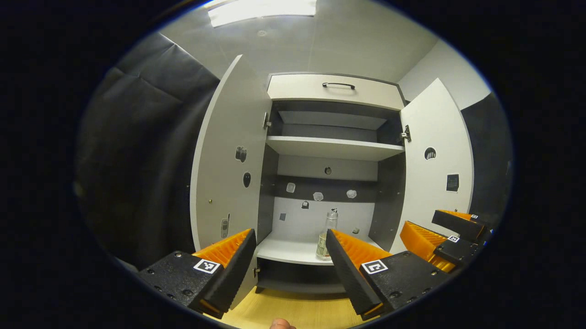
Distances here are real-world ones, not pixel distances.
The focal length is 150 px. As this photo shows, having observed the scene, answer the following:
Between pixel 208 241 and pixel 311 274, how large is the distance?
539 mm

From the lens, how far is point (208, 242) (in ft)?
0.591

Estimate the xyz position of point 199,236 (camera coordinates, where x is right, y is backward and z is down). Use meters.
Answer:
(-0.138, -0.161, 0.117)

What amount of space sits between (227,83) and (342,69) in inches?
64.48

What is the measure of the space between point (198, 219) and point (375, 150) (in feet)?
1.694

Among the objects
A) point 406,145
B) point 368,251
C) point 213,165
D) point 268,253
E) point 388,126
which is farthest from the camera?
point 388,126

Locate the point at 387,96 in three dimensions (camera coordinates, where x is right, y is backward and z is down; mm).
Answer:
(347, -394, -291)

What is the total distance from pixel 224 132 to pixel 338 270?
0.262 metres

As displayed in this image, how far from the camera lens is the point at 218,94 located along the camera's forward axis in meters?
0.183

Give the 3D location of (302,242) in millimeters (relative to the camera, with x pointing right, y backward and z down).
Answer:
(42, -554, 375)

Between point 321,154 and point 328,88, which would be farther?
point 321,154

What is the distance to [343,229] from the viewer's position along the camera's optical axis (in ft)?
1.949

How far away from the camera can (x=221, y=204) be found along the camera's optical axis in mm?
227

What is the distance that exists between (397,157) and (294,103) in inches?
17.06

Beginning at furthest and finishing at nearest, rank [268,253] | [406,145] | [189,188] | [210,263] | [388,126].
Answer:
[189,188] > [388,126] > [268,253] > [406,145] > [210,263]

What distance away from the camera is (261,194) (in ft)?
1.564

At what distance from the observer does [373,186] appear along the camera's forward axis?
60.2 cm

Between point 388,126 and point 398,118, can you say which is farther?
point 388,126

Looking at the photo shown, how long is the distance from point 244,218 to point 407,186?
0.474 meters

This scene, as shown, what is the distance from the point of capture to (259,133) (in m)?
0.377

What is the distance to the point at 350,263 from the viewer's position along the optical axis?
76 millimetres

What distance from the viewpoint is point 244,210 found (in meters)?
0.313

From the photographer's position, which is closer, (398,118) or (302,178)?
(398,118)
